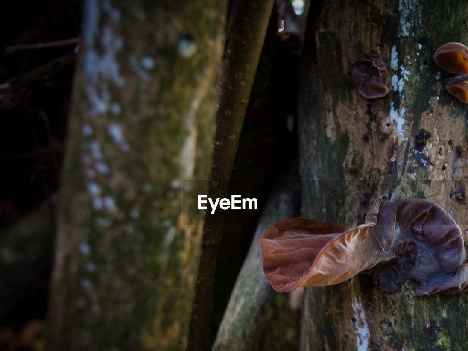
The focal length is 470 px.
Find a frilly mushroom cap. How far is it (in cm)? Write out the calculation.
Position in the image: (370, 249)
Endpoints: (261, 252), (463, 247)
Size in pixels = √((463 − 261)² + (252 − 247)²) = 202 px
Physical size ≈ 8.8 cm
Depth = focal length × physical size / size in pixels = 470 × 8.8 / 202 = 20.5 cm
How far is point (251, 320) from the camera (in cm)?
26.9
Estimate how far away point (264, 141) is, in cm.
30.2
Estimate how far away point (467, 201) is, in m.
0.218
